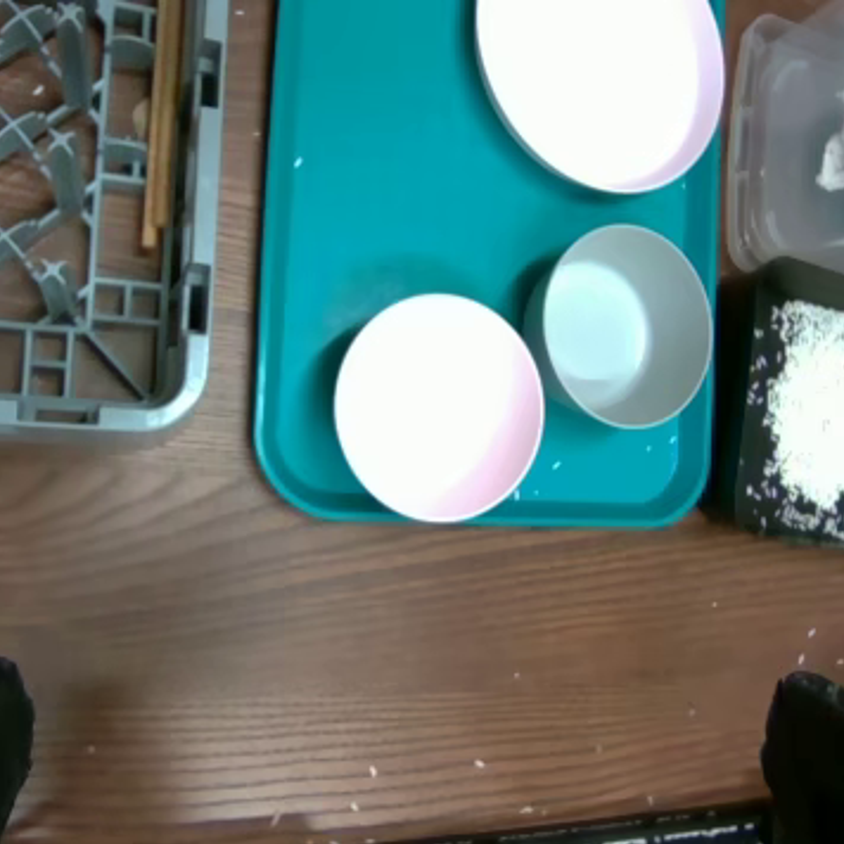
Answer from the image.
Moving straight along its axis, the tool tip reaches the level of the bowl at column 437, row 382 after 330 mm.
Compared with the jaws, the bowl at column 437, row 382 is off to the right.
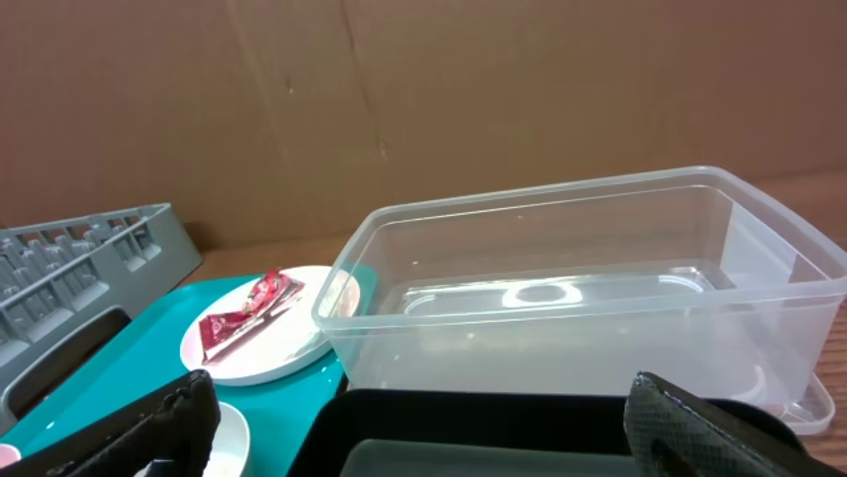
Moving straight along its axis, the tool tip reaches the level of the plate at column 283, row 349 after 263 mm.
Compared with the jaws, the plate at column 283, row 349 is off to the left.
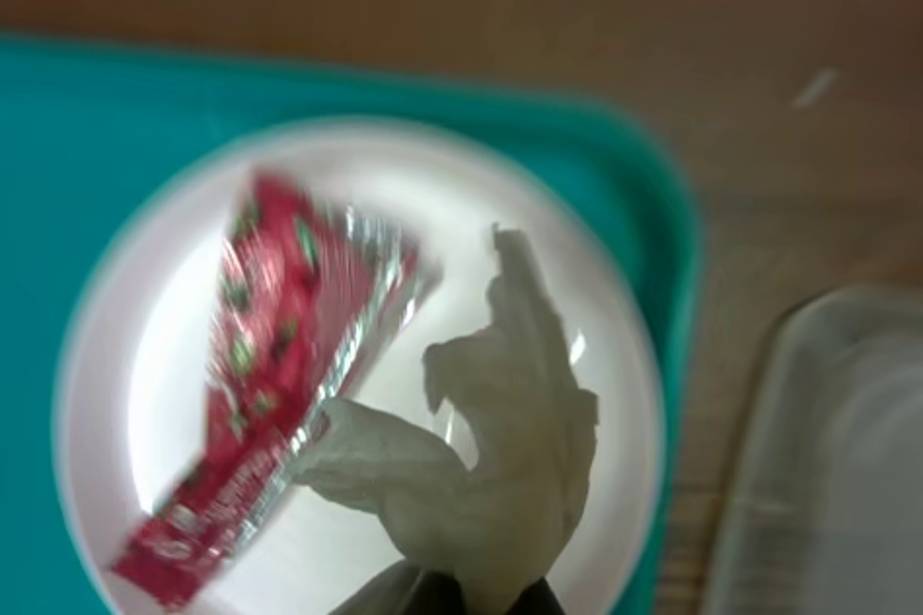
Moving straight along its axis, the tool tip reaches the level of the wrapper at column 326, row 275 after 113 mm.
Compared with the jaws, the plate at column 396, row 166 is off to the left.
